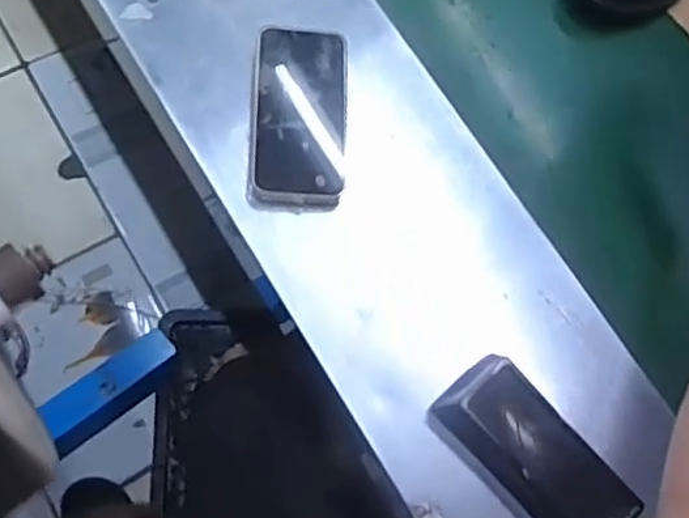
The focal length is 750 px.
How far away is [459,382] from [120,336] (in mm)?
882

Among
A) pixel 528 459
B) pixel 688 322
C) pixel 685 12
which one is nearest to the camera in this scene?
pixel 528 459

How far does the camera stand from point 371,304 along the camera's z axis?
623 mm

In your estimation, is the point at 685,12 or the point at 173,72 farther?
the point at 685,12

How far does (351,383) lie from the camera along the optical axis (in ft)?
1.950

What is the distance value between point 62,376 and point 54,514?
0.735ft

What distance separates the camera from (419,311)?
62.8 centimetres

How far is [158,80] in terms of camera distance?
2.138ft

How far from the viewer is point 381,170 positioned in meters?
0.652

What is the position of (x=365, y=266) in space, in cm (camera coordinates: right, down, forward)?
(1.8, 0.6, 63.1)

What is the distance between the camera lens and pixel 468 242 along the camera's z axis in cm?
64.6

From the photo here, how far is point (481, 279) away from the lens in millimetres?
639

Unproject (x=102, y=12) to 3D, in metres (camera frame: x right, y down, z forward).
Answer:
(-0.221, -0.225, 0.677)

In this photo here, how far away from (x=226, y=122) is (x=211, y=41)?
82 millimetres

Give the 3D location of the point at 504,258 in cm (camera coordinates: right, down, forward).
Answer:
(13.7, -0.1, 64.3)

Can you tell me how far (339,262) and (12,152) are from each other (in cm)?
99.2

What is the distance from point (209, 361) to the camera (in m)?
1.106

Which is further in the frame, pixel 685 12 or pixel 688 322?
pixel 685 12

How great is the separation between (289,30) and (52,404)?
0.518 metres

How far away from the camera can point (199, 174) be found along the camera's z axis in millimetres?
638

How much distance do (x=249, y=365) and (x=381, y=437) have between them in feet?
0.454

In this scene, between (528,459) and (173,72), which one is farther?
(173,72)

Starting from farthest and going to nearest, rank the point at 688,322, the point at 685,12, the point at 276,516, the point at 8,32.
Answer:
the point at 8,32, the point at 685,12, the point at 688,322, the point at 276,516
